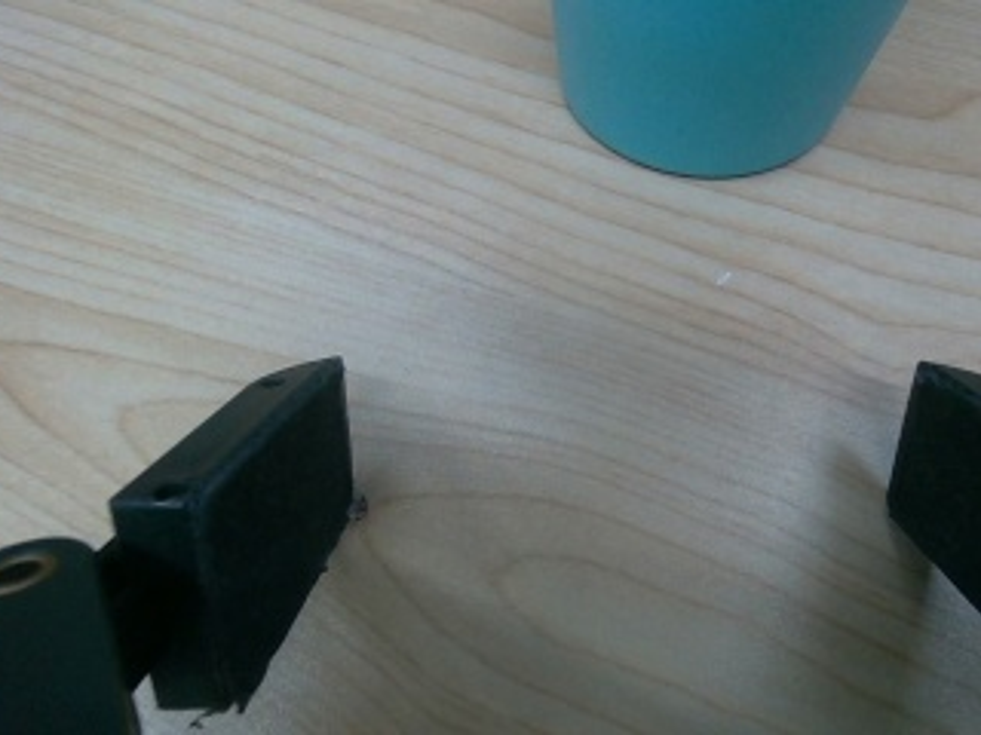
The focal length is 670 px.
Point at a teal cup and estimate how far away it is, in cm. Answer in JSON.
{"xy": [718, 78], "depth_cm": 10.6}
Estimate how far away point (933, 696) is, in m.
0.088
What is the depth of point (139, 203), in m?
0.128
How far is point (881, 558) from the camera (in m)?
0.096
